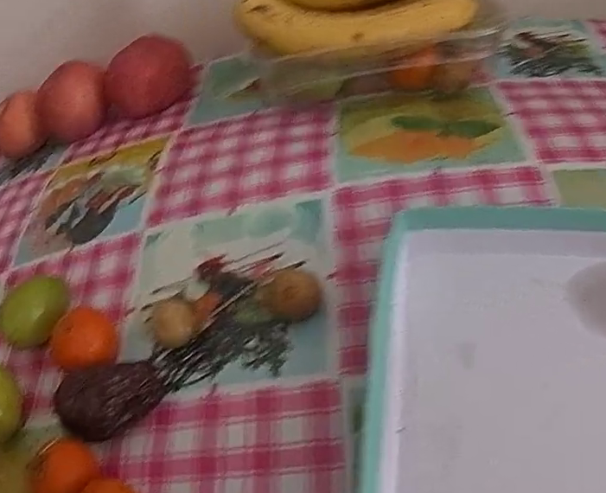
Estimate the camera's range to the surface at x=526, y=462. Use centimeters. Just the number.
17.9
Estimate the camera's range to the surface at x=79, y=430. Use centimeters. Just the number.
21.8
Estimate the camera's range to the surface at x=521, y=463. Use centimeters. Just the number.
17.9
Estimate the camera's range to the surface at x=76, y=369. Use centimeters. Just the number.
23.6
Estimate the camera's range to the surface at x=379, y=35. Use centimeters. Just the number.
33.4
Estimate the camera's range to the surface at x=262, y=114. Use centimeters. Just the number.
40.4
